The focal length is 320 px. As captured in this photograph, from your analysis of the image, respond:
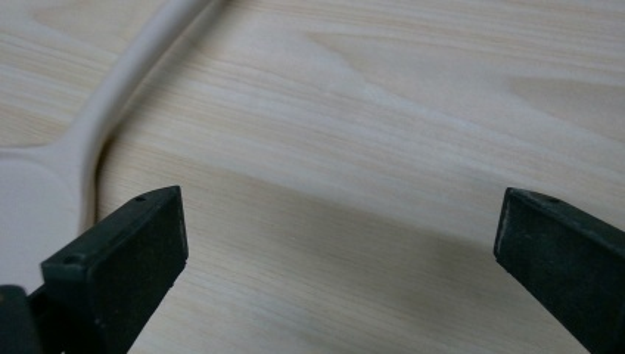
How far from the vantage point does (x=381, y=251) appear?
119 mm

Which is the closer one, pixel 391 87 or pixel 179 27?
pixel 391 87

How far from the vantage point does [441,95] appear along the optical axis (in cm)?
12.7

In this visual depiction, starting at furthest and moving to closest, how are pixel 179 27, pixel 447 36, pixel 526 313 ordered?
pixel 179 27 → pixel 447 36 → pixel 526 313

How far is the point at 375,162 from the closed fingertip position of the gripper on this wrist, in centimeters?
2.4

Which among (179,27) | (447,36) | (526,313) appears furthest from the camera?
(179,27)

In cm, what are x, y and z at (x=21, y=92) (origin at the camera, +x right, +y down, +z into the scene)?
(-15.4, -4.5, 16.9)

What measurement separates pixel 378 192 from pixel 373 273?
0.030 m

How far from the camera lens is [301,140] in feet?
0.439

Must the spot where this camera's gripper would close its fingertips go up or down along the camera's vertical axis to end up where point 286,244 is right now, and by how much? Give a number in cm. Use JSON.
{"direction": "down", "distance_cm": 2.0}

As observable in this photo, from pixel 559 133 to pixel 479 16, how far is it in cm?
5.6

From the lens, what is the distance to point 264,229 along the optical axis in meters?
0.129

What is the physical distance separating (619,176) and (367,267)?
0.092 metres

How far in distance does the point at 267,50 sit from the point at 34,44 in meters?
0.135

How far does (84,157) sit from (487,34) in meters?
0.188

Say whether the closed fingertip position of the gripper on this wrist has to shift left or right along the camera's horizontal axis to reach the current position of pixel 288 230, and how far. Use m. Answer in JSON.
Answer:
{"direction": "left", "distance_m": 0.018}

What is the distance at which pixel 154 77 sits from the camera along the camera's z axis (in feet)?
0.507

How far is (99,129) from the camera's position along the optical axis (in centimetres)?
15.4

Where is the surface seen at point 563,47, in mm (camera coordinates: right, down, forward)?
(96, -49, 122)

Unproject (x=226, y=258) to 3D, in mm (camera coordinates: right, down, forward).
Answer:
(-35, 33, 129)

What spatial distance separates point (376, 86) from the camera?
13.3 cm

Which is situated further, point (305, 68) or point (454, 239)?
point (305, 68)

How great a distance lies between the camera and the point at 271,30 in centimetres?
14.7

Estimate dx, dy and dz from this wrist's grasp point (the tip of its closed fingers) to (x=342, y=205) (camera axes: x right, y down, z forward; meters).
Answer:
(0.003, 0.005, 0.013)

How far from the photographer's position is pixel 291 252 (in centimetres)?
12.5

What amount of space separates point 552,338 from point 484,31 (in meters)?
0.115
